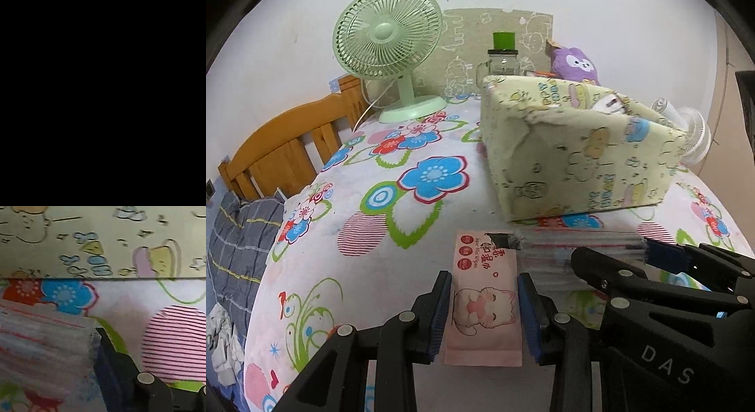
Operator: Ranking the spot at pixel 110,220 and the spot at pixel 62,296 by distance from the camera, which comes out farther?
Robot: The spot at pixel 62,296.
Operator: I want to know how far the pale yellow fabric bin at 97,213 is from the spot at pixel 171,229. Roughly is fine.
Robot: ~4 cm.
Operator: Which one is closer to the lens, the spot at pixel 152,270 or the spot at pixel 106,341, in this image?
Robot: The spot at pixel 106,341.
Operator: Depth reading at the pale yellow fabric bin at 97,213? Roughly is fine.
Robot: ~11 cm.
Operator: Report the depth value at the spot at pixel 9,384. Roughly is fine.
Robot: ~12 cm.
